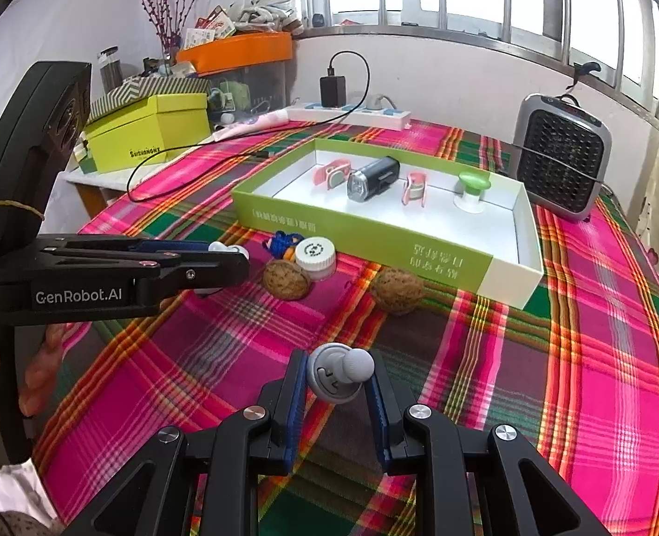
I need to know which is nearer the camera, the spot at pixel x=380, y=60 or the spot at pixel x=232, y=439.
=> the spot at pixel x=232, y=439
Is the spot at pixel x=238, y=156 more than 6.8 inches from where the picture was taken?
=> yes
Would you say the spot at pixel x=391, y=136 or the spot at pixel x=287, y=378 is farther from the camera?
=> the spot at pixel x=391, y=136
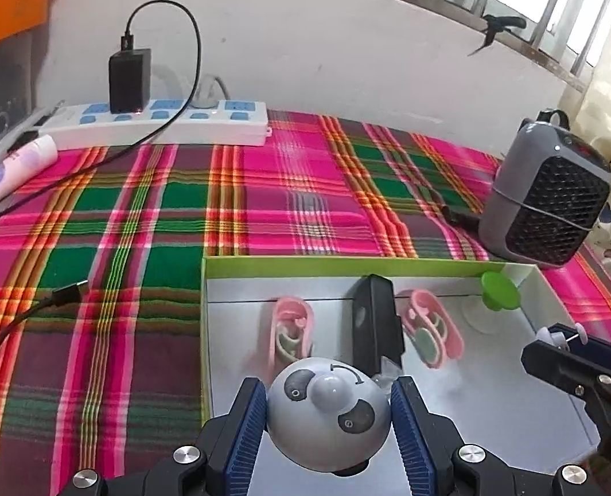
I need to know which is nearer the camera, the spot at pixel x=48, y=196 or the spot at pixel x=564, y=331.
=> the spot at pixel x=564, y=331
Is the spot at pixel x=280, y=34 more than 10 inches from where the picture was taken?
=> yes
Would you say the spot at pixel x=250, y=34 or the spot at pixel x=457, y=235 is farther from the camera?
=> the spot at pixel x=250, y=34
